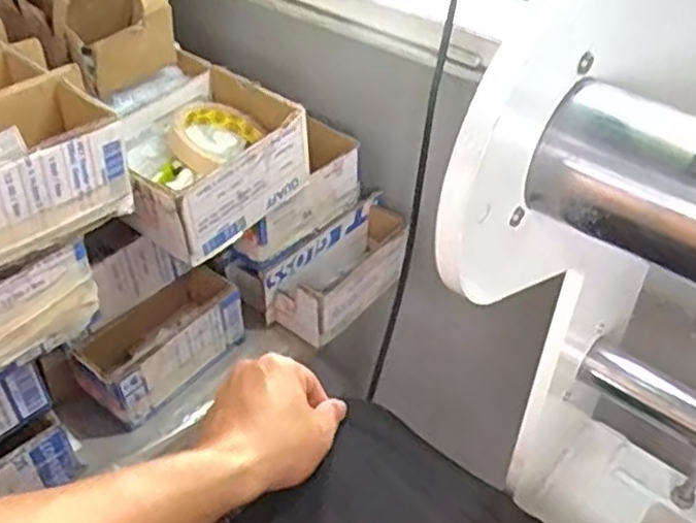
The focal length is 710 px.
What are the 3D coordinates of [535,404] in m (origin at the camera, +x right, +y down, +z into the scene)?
(0.123, 0.094, 0.466)

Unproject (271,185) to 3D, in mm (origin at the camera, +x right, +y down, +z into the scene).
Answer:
(-70, -70, 652)

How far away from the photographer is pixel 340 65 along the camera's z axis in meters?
0.93

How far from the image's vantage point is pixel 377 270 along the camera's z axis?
0.79 meters

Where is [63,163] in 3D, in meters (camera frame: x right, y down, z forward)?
(-0.187, -0.064, 0.468)

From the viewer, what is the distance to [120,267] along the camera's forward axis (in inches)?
25.82

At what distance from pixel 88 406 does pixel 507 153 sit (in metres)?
0.62

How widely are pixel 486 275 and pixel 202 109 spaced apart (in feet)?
1.61

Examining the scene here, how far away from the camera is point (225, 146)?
69.2cm

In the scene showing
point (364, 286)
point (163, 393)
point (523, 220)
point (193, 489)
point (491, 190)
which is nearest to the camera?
point (491, 190)

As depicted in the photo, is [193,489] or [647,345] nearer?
[193,489]

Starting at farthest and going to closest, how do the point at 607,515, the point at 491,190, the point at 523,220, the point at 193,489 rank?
the point at 607,515, the point at 193,489, the point at 523,220, the point at 491,190

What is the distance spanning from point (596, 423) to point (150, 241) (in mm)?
454

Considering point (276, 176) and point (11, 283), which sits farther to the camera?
point (276, 176)

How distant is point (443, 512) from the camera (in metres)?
0.48

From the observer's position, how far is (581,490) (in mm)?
625

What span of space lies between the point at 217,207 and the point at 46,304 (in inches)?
6.38

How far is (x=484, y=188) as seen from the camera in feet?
0.73

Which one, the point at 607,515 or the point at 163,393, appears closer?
the point at 607,515

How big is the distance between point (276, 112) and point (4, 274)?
11.17 inches

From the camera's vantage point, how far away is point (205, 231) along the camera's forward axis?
24.11 inches

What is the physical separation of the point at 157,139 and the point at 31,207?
0.24m

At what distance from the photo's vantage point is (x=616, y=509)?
0.61 meters
